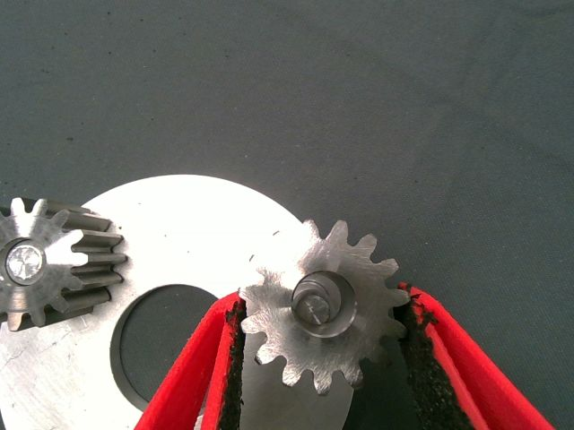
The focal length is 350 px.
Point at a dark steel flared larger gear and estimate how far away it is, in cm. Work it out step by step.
Location: (321, 305)
Opposite edges: (272, 360), (376, 241)
Span in the image = sqrt((376 - 272)**2 + (360 - 241)**2) = 158 px
Physical span ~ 3.7 cm
Depth = focal length * physical span / span in the image = 350 * 3.7 / 158 = 8.2 cm
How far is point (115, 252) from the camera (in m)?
0.133
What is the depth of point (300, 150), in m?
0.148
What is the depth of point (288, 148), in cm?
14.8
